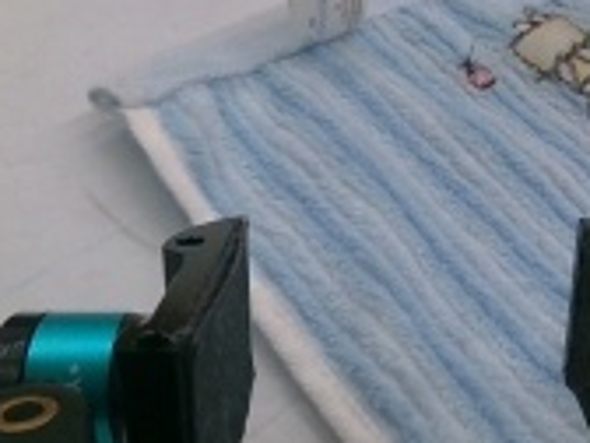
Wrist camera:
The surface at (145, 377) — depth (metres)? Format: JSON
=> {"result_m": 0.073}
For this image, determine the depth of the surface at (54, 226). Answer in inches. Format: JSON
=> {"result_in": 7.0}
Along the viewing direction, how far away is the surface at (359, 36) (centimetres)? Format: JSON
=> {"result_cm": 22.7}
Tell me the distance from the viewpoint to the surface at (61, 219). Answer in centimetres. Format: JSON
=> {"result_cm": 17.8}
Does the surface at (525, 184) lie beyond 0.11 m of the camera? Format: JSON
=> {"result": true}
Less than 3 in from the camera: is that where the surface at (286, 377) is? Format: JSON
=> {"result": false}
